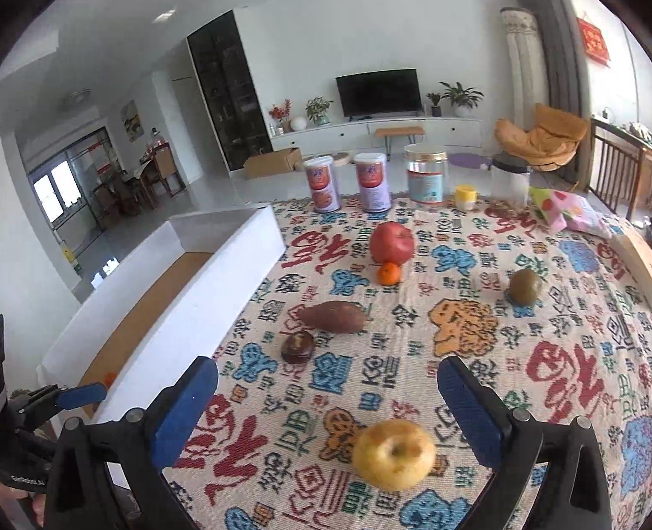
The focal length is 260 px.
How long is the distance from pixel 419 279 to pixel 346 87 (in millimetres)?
2829

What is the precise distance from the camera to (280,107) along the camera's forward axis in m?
2.73

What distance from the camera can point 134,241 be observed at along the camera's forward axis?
8.394ft

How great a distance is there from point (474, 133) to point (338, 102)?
4.961ft

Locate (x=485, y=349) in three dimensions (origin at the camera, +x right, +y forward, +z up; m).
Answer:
(0.183, 0.249, -0.093)

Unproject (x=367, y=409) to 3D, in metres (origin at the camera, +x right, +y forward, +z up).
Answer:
(0.042, 0.233, -0.144)

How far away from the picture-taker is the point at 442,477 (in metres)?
0.16

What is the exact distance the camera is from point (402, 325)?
12.06 inches

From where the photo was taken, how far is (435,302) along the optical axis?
323mm

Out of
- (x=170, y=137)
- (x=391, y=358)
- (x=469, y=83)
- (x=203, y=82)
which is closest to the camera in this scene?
(x=391, y=358)

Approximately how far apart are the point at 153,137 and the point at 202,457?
499.0 centimetres

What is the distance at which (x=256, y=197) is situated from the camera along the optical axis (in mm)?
2430

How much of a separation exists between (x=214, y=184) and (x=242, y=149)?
0.62 metres

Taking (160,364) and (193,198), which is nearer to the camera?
(160,364)

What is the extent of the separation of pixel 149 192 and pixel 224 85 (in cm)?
212.7

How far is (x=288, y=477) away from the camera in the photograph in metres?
0.19

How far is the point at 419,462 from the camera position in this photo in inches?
5.68

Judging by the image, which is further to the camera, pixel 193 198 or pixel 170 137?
pixel 170 137

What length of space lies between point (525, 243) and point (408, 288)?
10.05 inches

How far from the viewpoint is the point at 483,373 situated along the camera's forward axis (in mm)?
228

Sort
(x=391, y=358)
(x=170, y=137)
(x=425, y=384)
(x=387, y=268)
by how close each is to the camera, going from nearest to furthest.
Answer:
(x=425, y=384) → (x=391, y=358) → (x=387, y=268) → (x=170, y=137)

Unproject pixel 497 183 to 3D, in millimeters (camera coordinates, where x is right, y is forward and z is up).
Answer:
(347, 435, 172)

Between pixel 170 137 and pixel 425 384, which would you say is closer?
pixel 425 384
